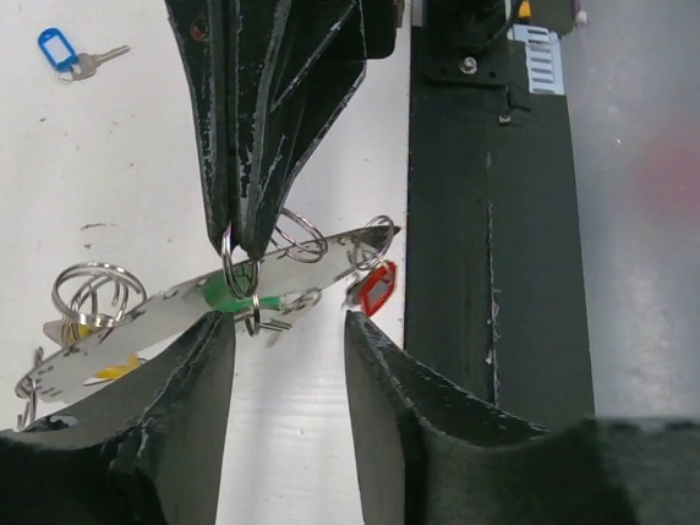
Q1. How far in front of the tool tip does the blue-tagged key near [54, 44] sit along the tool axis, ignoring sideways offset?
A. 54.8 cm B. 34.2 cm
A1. B

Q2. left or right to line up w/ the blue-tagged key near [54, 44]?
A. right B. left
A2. B

